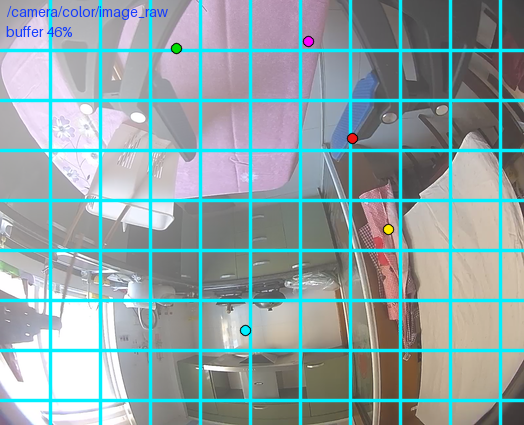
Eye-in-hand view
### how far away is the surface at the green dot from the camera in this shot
0.19 m

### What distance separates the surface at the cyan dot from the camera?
1.98 m

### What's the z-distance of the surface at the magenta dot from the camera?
0.20 m

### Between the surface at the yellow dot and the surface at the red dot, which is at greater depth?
The surface at the yellow dot

